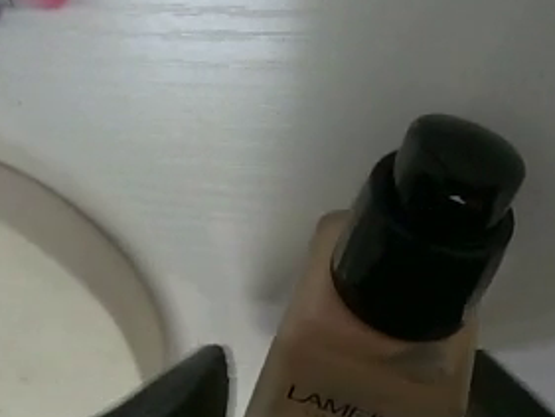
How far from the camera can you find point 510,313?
0.140 meters

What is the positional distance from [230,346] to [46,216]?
0.154ft

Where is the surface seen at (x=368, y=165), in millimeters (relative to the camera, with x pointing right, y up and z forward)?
(15, 7, 129)

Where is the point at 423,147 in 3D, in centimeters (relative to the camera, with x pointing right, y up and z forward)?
(1.9, 0.8, 10.0)

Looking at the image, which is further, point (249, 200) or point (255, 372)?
point (255, 372)

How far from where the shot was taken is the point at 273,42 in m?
0.120

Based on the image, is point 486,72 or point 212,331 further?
point 212,331

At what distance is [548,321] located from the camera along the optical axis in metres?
0.139

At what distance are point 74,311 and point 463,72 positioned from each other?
0.293 feet

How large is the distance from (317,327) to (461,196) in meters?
0.031

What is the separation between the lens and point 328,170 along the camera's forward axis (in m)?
0.132

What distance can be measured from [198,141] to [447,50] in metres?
0.046

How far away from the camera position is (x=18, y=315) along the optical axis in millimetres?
163

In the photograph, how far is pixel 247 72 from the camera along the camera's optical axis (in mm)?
124

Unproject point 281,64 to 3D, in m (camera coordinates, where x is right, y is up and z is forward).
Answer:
(0.001, 0.022, 0.122)

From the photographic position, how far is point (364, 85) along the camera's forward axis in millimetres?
120

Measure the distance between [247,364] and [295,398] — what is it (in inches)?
2.01

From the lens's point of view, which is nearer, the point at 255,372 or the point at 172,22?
the point at 172,22

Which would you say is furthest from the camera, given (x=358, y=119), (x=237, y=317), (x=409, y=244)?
(x=237, y=317)

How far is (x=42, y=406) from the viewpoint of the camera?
0.183 m

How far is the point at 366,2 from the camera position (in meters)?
0.112

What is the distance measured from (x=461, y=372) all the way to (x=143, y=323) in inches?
2.86

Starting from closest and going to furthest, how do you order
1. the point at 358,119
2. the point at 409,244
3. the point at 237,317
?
the point at 409,244 < the point at 358,119 < the point at 237,317
